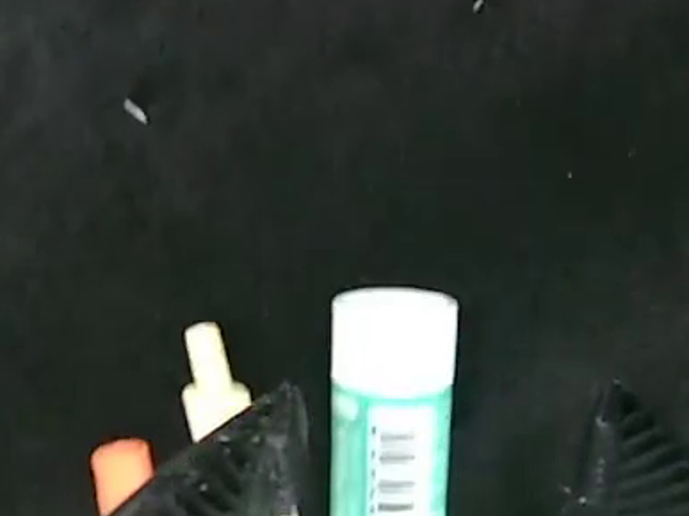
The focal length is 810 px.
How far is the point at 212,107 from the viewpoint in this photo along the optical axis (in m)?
0.138

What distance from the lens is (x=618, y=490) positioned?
101 millimetres

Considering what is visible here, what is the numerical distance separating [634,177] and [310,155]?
57 mm

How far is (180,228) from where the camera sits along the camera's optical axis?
0.140m

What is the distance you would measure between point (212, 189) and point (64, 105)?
2.7 centimetres

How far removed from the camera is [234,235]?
0.140 metres

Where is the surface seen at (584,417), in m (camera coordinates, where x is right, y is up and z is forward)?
(0.044, -0.029, 0.146)

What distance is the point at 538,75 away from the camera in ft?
0.457

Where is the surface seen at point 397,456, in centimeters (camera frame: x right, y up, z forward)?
(0.8, -3.1, 12.4)

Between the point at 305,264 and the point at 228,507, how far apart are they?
0.165 feet

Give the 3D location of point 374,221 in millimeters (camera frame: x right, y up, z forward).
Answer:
(5, 6, 141)

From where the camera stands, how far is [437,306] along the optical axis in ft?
0.408

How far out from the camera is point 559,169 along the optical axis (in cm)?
14.1

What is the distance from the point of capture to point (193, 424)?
0.140 metres

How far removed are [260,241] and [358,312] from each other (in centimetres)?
2.6

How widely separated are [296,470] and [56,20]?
0.269 feet

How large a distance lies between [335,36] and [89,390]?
0.243 feet

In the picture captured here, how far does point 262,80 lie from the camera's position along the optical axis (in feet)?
0.452
